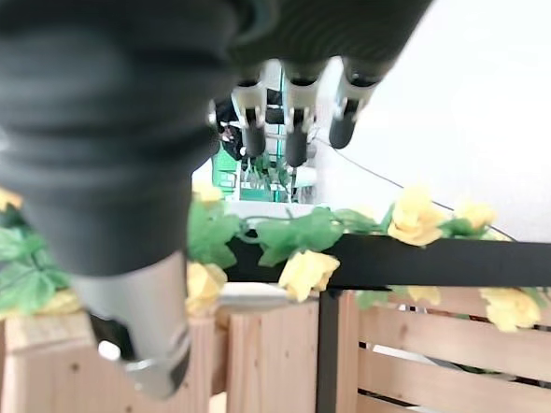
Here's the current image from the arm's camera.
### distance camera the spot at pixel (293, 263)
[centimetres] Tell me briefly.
The spot at pixel (293, 263) sits 12.0 cm from the camera.

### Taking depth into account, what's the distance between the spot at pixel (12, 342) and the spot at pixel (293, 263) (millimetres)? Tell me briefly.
From the spot at pixel (12, 342) to the spot at pixel (293, 263) it is 95 mm.

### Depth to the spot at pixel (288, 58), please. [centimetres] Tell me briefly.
The spot at pixel (288, 58) appears at a camera distance of 8.3 cm.

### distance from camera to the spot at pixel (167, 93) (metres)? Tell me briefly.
From the lens, the spot at pixel (167, 93) is about 0.047 m away.

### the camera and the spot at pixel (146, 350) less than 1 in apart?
No

